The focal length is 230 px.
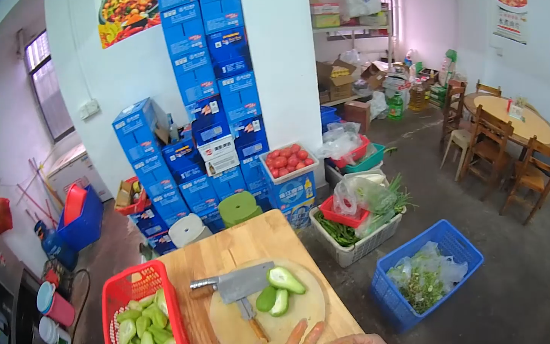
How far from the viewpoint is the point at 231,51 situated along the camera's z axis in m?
1.05

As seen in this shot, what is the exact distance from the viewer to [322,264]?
57.06 inches

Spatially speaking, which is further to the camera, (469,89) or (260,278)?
(469,89)

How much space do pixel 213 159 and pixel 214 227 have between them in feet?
1.62

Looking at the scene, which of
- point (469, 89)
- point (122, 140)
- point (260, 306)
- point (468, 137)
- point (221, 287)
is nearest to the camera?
point (260, 306)

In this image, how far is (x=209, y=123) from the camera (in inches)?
47.66

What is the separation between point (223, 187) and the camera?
1433 mm

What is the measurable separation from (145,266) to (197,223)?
0.63 meters

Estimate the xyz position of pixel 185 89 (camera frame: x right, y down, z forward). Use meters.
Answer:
(-0.460, -0.406, 1.059)

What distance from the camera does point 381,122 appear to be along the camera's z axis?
2.61m

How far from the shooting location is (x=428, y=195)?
6.308 ft

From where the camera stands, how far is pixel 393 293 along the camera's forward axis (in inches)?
38.30

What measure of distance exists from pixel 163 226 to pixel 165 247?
0.631 feet

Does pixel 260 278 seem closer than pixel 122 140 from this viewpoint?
Yes

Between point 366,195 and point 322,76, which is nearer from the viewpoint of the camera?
point 366,195

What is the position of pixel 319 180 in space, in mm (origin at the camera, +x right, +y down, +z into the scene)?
(354, 71, 1852)

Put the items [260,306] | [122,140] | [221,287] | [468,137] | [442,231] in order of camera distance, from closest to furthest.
[260,306] < [221,287] < [122,140] < [442,231] < [468,137]

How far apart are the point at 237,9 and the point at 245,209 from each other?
109.8 centimetres

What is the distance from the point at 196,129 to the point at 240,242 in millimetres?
681

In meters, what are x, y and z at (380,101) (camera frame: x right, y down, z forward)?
(1.296, -0.890, 2.601)

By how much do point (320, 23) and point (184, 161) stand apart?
1781mm

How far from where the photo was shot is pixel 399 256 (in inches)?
45.78

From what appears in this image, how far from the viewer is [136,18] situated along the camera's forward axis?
863 millimetres
